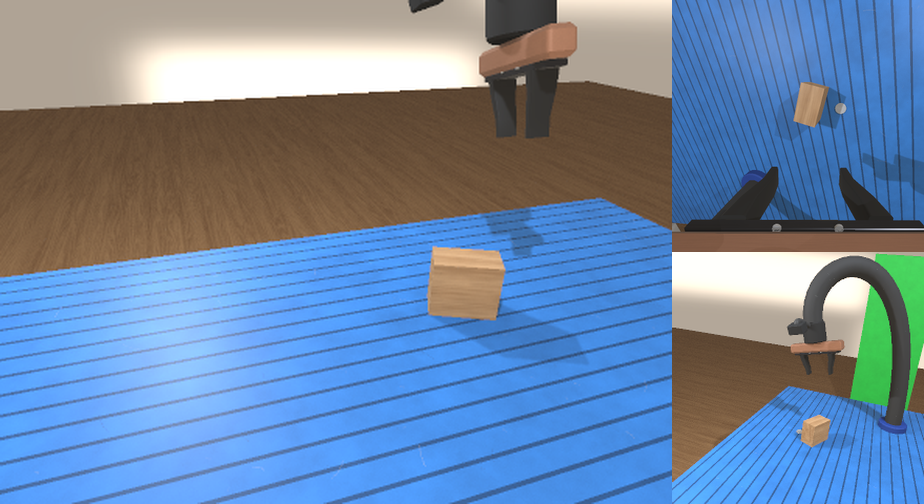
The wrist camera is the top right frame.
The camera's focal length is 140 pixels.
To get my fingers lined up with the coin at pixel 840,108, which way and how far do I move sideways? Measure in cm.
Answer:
6.4 cm to the right, more or less.
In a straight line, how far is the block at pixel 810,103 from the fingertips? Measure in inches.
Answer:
It measures 5.1 in.
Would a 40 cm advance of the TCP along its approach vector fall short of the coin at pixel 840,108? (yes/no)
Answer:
no
